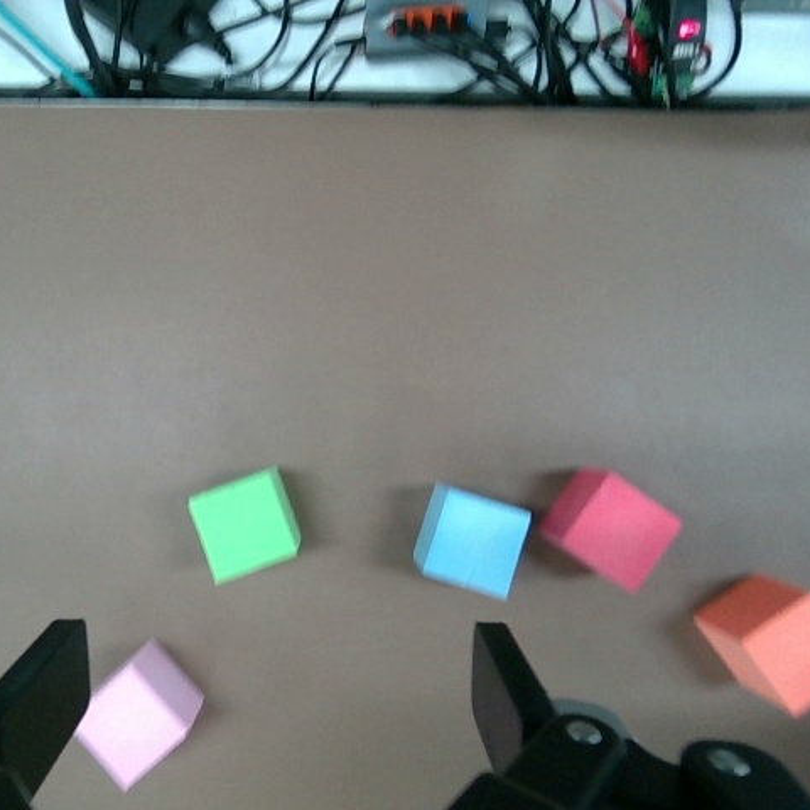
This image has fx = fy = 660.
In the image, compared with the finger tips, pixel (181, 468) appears higher.
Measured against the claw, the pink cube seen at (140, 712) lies left.
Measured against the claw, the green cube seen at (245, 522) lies left.
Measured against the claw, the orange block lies right.
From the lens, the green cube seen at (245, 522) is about 45.3 centimeters away.
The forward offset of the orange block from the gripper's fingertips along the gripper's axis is 27.3 centimeters.
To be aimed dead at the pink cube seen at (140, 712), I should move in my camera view down.
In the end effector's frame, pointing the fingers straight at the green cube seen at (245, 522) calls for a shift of 4.2 centimeters to the left and 3.9 centimeters down.
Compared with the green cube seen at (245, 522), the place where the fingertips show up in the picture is lower.
